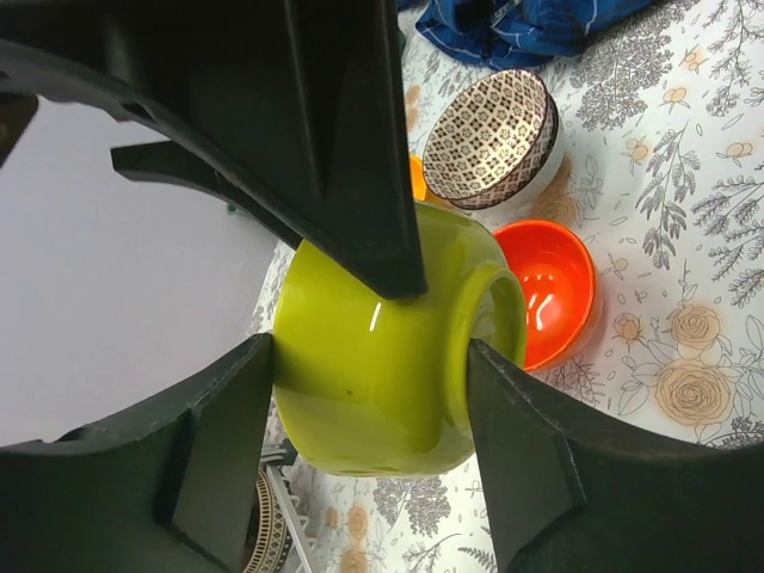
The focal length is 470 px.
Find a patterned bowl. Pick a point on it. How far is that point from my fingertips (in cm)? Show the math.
Where the fingertips would meet: pixel (368, 347), depth ≈ 14.9 cm
Patterned bowl: pixel (492, 137), depth ≈ 41.6 cm
Ahead = object depth - fingertip depth = 41.6 - 14.9 = 26.7 cm
Right of the fingertips ≈ 10.8 cm
Down from the fingertips ≈ -15.4 cm
Total distance = sqrt(ahead^2 + right^2 + down^2) = sqrt(26.7^2 + 10.8^2 + (-15.4)^2) = 32.7 cm
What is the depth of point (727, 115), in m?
0.311
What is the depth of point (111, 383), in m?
0.649
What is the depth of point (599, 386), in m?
0.320
